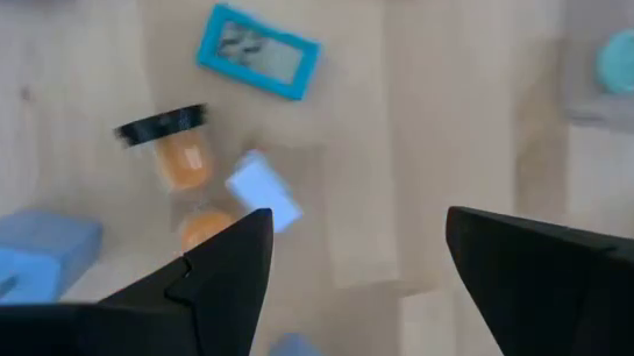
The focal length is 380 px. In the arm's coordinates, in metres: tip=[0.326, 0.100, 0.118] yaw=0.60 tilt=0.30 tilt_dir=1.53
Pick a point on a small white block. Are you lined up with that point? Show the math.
Small white block: at (263, 190)
Where the gripper would land: (307, 166)
Gap right in the picture ≈ -0.028 m
Gap up in the picture ≈ -0.002 m
Picture right, in the arm's axes = (cos(yaw), sin(yaw)) = (cos(0.60), sin(0.60)) = (0.825, 0.565)
Picture up, in the arm's axes = (-sin(yaw), cos(yaw)) = (-0.565, 0.825)
Move = gap right · picture right + gap up · picture up = -0.028 · (0.825, 0.565) + (-0.002) · (-0.565, 0.825) = (-0.022, -0.017) m
New position = tip + move = (0.326, 0.100) + (-0.022, -0.017) = (0.304, 0.083) m
Distance to move = √((-0.022)² + (-0.017)²) = 0.028 m
Lined up (within 0.02 m)? 0.028 ≥ 0.02, so no
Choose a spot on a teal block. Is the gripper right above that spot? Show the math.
Teal block: at (258, 51)
Where the gripper would land: (307, 166)
Gap right in the picture ≈ -0.029 m
Gap up in the picture ≈ 0.069 m
Picture right, in the arm's axes = (cos(yaw), sin(yaw)) = (cos(0.60), sin(0.60)) = (0.825, 0.565)
Picture up, in the arm's axes = (-sin(yaw), cos(yaw)) = (-0.565, 0.825)
Move = gap right · picture right + gap up · picture up = -0.029 · (0.825, 0.565) + 0.069 · (-0.565, 0.825) = (-0.063, 0.041) m
New position = tip + move = (0.326, 0.100) + (-0.063, 0.041) = (0.263, 0.141) m
Distance to move = √((-0.063)² + 0.041²) = 0.075 m
Lined up (within 0.02 m)? 0.075 ≥ 0.02, so no
